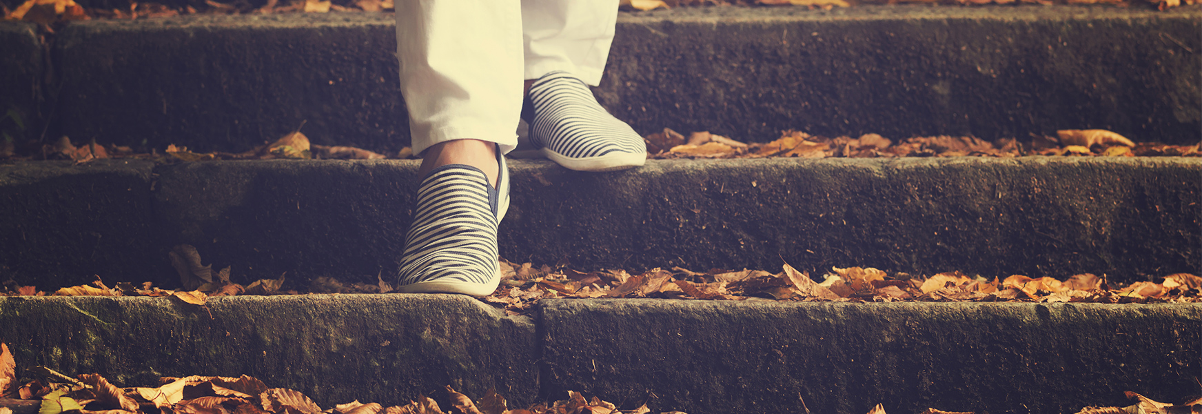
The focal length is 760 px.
Input: Before I do anything, I need to know how wide the striped canvas slip-on shoe near <455, 232> is.
Output: Something like 8.0 centimetres.
Input: how far between the brown leaf near <1092, 139> and the white rubber shoe sole near <597, 161>
Output: Just about 59.4 centimetres.
Input: Could you estimate how far the brown leaf near <1092, 139> is from the camera?
Output: That's 89.0 centimetres.
